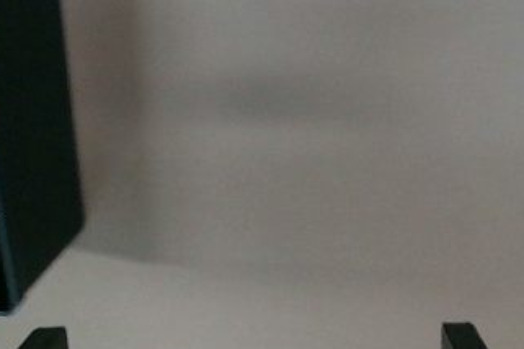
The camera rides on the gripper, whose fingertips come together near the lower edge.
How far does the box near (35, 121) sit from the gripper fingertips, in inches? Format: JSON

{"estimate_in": 13.1}

